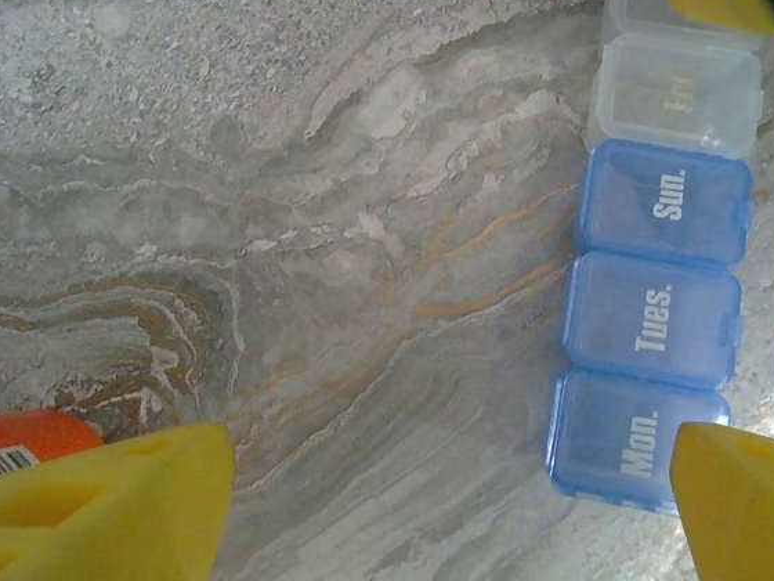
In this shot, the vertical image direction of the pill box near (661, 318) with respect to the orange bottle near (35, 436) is up.
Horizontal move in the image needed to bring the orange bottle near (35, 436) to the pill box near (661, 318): right.
